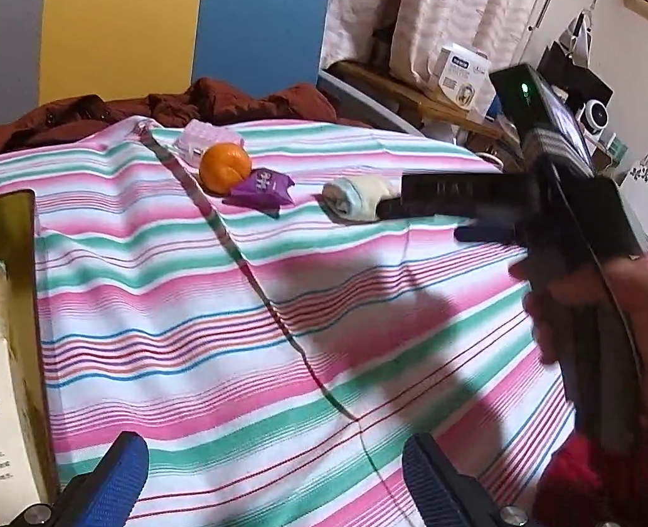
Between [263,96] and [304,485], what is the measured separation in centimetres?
100.6

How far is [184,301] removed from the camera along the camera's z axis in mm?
232

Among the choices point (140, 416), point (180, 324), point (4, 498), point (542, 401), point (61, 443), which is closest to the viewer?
point (4, 498)

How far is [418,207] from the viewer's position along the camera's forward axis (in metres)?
0.202

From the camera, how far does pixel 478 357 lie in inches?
11.28

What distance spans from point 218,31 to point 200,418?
94.7cm

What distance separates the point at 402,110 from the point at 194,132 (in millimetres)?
855

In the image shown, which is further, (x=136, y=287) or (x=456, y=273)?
(x=456, y=273)

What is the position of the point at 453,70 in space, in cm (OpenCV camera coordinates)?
(42.2, -62.6, 107.7)

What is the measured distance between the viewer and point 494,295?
377 mm

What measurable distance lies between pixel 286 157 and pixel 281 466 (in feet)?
1.227

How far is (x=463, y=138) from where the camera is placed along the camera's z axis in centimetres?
134.5

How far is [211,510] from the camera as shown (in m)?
0.143

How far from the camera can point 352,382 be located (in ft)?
0.734

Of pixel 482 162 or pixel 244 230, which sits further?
pixel 482 162

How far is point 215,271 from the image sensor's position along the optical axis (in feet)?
0.860

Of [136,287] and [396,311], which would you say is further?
[396,311]

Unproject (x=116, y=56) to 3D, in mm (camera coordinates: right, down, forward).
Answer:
(-451, -509, 714)

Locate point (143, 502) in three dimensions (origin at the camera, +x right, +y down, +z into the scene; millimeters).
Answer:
(-78, 104, 132)

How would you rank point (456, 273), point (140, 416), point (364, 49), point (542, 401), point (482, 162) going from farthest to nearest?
1. point (364, 49)
2. point (482, 162)
3. point (456, 273)
4. point (542, 401)
5. point (140, 416)

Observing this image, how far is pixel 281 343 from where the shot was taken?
0.230 meters

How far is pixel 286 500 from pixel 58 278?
0.200 meters
